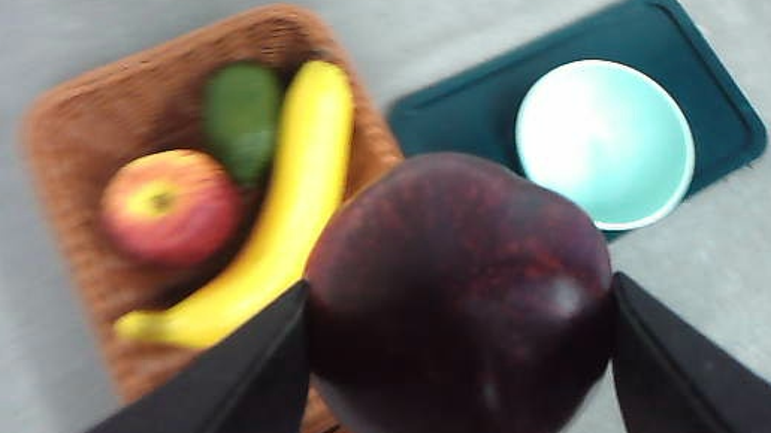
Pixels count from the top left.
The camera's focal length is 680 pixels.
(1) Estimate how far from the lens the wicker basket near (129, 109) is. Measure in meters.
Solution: The depth is 0.447 m.
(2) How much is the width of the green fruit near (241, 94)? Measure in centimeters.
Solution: Close to 4.4 cm.
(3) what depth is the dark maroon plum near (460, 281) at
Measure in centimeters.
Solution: It's 10.3 cm away.
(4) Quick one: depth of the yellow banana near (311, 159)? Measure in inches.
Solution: It's 16.4 in away.
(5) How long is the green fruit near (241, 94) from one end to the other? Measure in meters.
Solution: close to 0.074 m
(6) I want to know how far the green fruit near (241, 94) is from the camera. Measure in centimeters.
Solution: Approximately 42.8 cm.
